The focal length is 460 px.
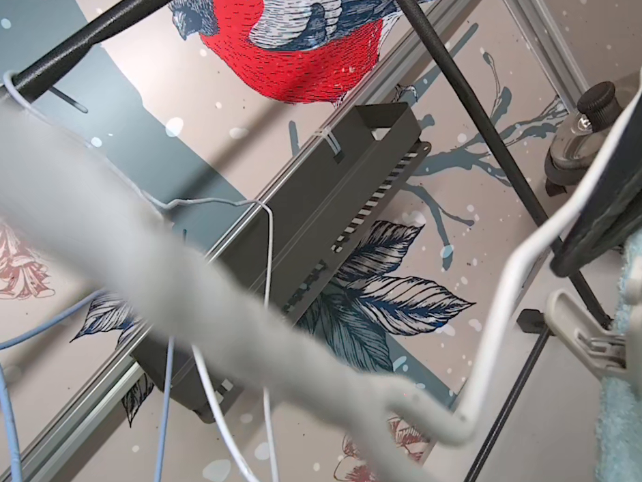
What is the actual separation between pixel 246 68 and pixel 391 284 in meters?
0.351

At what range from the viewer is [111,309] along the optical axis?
0.593 metres

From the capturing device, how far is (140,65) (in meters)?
0.626

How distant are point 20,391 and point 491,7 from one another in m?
0.858

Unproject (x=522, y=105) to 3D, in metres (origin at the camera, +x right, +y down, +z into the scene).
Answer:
(0.379, -0.237, 0.831)

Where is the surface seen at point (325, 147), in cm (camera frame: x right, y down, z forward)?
(1.2, -11.4, 63.5)

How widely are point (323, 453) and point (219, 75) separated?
0.507m

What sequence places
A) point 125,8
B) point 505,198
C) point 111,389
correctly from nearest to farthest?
1. point 125,8
2. point 111,389
3. point 505,198

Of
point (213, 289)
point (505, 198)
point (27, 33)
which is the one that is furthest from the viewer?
point (505, 198)

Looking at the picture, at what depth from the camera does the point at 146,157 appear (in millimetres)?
619

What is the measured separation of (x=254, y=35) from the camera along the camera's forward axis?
0.673 metres

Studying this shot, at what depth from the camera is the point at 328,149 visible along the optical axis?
2.086ft

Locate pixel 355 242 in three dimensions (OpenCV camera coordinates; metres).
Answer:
(0.042, 0.003, 0.527)

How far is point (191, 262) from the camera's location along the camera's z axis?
8.0 cm

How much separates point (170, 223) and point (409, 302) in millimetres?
362

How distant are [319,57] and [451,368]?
19.73 inches

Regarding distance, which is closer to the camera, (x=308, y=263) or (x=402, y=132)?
(x=308, y=263)

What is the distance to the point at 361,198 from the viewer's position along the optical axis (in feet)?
1.717

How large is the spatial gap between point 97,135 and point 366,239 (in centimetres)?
35.8

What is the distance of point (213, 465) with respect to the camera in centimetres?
61.5

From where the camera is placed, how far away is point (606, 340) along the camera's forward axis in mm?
140

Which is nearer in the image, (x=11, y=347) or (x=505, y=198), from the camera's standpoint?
(x=11, y=347)
